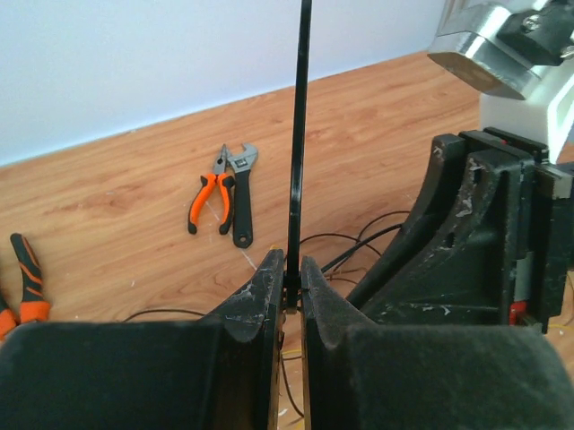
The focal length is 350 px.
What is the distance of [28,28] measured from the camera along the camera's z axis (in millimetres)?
447

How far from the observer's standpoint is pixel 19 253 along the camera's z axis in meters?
0.402

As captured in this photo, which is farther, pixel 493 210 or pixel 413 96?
pixel 413 96

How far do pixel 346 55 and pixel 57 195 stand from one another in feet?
1.872

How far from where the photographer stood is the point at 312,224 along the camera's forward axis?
1.496 feet

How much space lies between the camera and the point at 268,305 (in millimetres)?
90

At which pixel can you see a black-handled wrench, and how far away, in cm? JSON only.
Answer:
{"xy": [242, 202], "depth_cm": 47.0}

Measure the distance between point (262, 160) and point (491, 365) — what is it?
20.34 inches

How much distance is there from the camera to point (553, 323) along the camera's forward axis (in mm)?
368

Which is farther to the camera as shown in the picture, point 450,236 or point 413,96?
point 413,96

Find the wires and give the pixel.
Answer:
(360, 244)

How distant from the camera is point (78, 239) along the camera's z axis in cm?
44.2

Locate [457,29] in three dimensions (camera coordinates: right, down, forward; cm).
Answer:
(7.3, -8.4, 15.3)

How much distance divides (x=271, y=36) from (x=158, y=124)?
0.810ft

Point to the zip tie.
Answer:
(297,135)

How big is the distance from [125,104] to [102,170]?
125mm

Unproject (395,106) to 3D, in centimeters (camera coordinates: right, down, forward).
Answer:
(18.3, -20.1, 62.4)

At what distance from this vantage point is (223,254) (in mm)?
426

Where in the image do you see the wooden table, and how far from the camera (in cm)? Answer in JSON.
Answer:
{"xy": [108, 206], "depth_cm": 47.8}

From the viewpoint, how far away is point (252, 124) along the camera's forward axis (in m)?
0.591

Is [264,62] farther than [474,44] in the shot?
Yes
